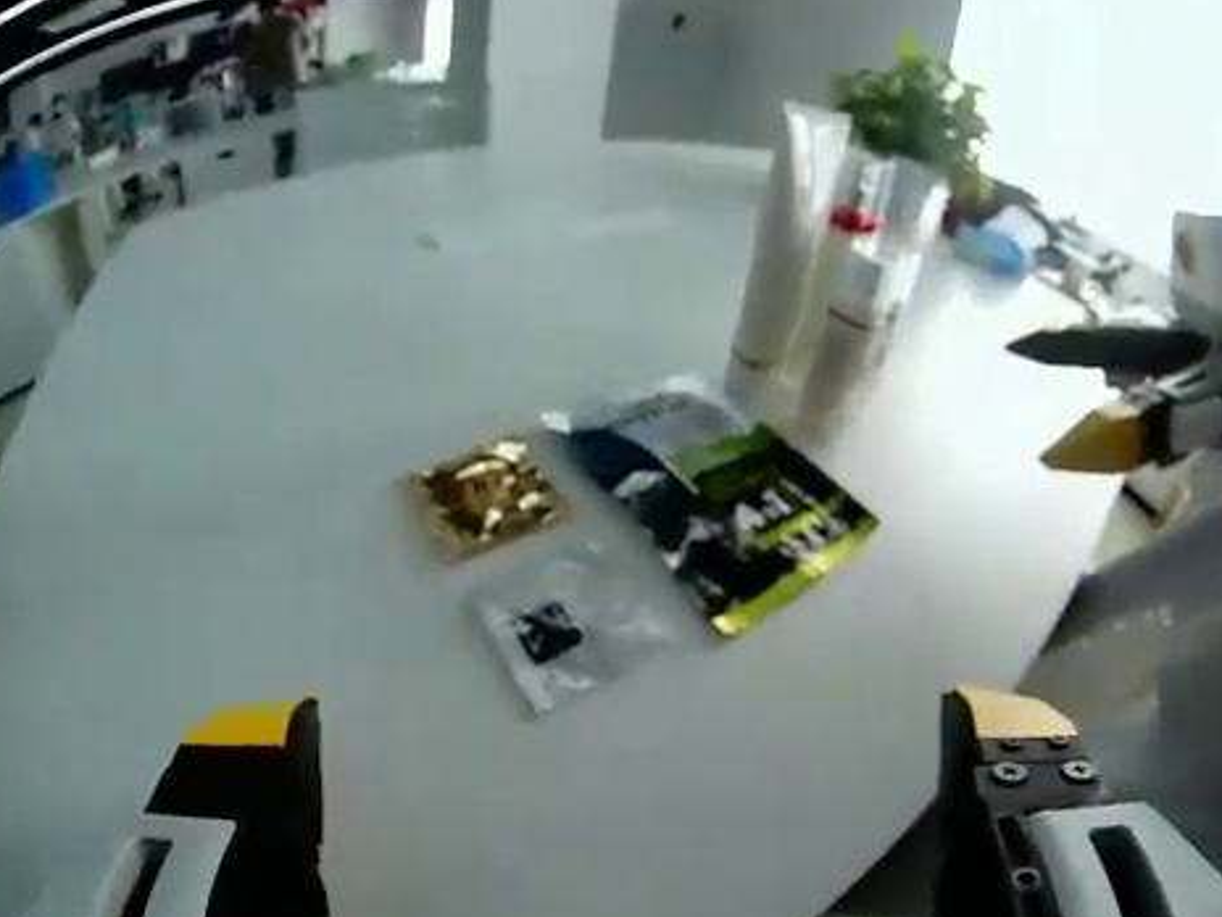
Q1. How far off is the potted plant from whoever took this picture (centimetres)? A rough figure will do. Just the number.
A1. 75

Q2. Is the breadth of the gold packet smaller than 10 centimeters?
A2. Yes

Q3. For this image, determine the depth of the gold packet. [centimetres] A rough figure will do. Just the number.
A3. 26

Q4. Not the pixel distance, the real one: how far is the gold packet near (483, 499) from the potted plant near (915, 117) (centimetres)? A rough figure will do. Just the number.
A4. 101

